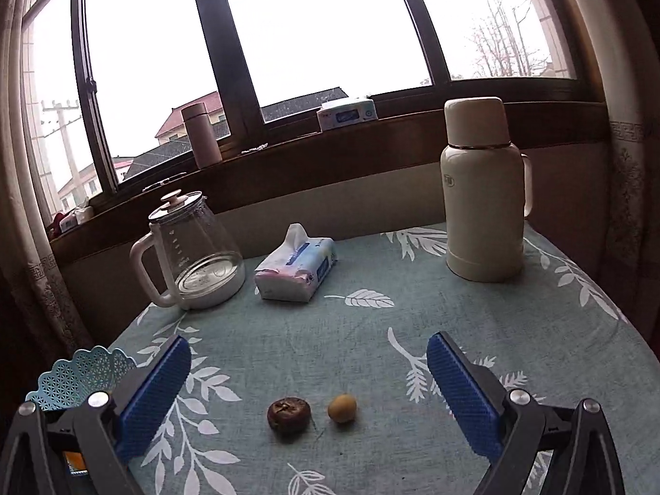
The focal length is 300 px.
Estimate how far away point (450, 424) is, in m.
0.202
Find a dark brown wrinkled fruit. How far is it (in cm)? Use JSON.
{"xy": [288, 414], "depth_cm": 24.4}
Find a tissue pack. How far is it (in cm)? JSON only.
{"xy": [297, 266], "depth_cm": 44.6}
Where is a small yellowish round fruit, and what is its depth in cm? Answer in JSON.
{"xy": [342, 409], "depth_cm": 23.7}
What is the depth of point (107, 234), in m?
0.755
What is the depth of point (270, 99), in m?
0.729
